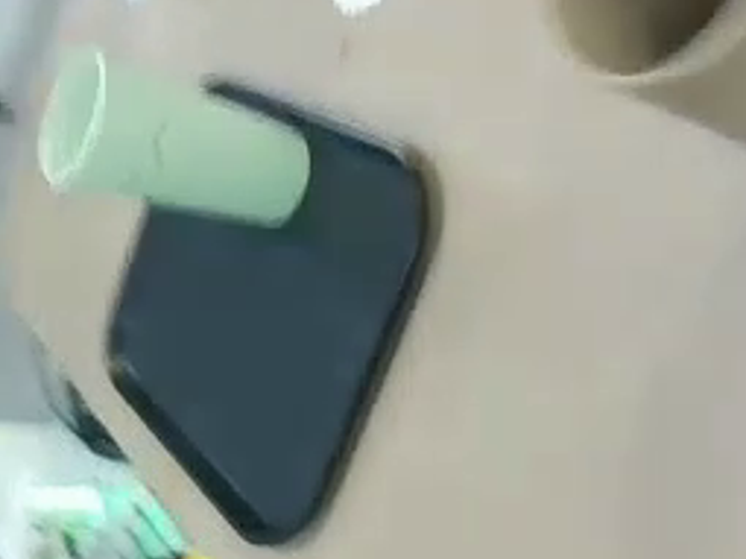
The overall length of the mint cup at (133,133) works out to 17.8 centimetres.
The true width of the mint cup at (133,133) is 7.7 centimetres.
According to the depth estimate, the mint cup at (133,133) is 59.8 centimetres from the camera.
